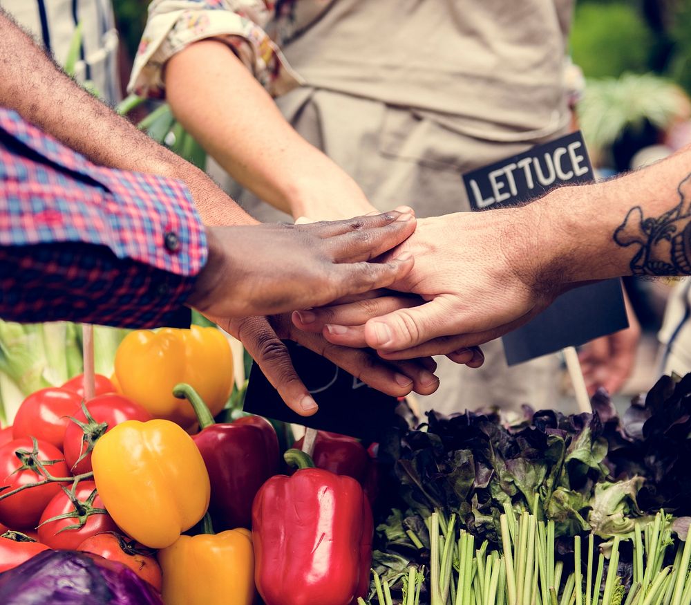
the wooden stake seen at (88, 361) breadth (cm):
0.7
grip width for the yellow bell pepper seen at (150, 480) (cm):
8.8
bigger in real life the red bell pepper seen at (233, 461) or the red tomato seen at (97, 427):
red bell pepper
